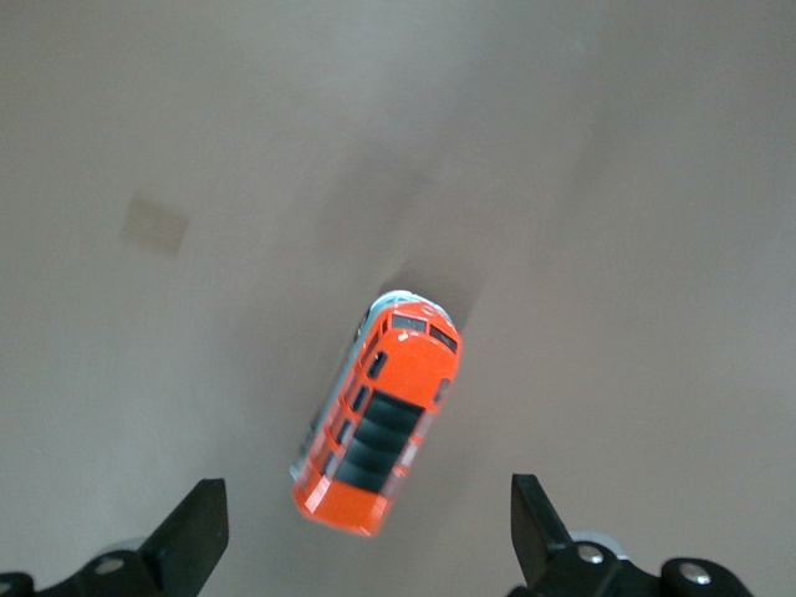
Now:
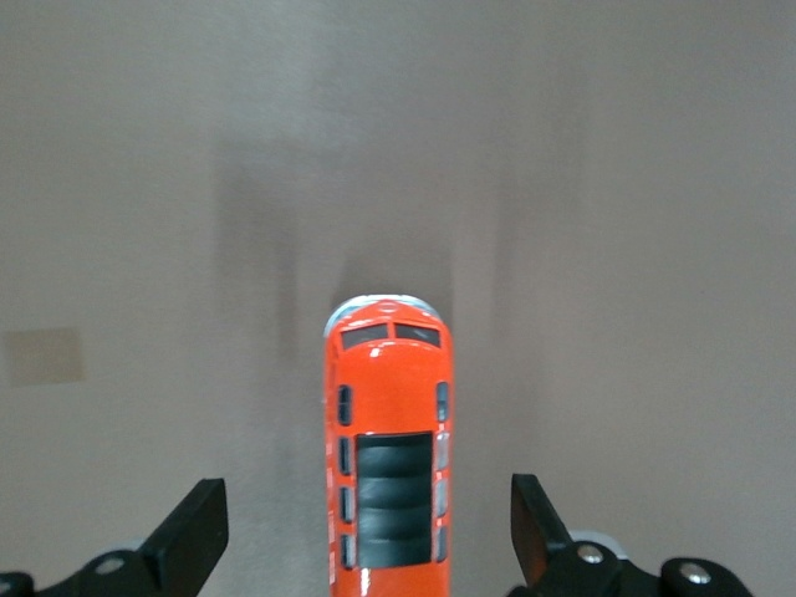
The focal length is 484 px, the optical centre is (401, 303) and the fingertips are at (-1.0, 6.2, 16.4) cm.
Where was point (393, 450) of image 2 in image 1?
[394, 409]
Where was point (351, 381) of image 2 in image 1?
[388, 351]
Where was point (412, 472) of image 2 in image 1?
[399, 429]
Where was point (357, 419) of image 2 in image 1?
[380, 378]
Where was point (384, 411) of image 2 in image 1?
[401, 381]
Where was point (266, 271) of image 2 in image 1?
[350, 241]
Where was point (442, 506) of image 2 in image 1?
[407, 461]
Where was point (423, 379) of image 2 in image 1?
[435, 371]
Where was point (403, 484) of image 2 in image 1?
[389, 434]
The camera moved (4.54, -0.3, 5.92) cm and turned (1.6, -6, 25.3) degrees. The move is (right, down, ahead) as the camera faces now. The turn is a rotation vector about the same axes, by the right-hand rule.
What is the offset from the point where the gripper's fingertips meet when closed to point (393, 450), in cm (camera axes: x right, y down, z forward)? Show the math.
Same point in image 1: (394, 409)
Lens distortion: small
Without the rotation = (394, 409) rotated by (-1.6, 6, -25.3) degrees = (493, 405)
Disparity in x = 493 - 393 = 100 px
Pixels from centre = 493 - 401 = 92 px
Depth = (focal length × move right - pixels from centre × move ahead) / disparity = (484 × 4.54 - 92 × 5.92) / 100 = (2197.36 - 544.64) / 100 = 1652.72 / 100 = 16.5 cm
Right of the camera = (x - centre x) × depth / focal length = (393 - 401) × 16.5 / 484 = -0.3 cm
Down from the camera = (y - centre y) × depth / focal length = (450 - 303) × 16.5 / 484 = 5.0 cm
Offset = (right, down, depth) - fingertips = (-0.3, 5.0, 16.5) - (-1.0, 6.2, 16.4) = (0.7, -1.2, 0.1) cm
Between the fingers? maybe
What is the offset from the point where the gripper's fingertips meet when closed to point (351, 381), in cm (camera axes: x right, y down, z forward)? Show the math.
Same point in image 1: (388, 351)
Lens distortion: small
Without the rotation = (388, 351) rotated by (-1.6, 6, -25.3) degrees = (462, 354)
Disparity in x = 462 - 351 = 111 px
Pixels from centre = 462 - 401 = 61 px
Depth = (focal length × move right - pixels from centre × move ahead) / disparity = (484 × 4.54 - 61 × 5.92) / 111 = (2197.36 - 361.12) / 111 = 1836.24 / 111 = 16.5 cm
Right of the camera = (x - centre x) × depth / focal length = (351 - 401) × 16.5 / 484 = -1.7 cm
Down from the camera = (y - centre y) × depth / focal length = (381 - 303) × 16.5 / 484 = 2.7 cm
Offset = (right, down, depth) - fingertips = (-1.7, 2.7, 16.5) - (-1.0, 6.2, 16.4) = (-0.7, -3.5, 0.1) cm
Between the fingers? no
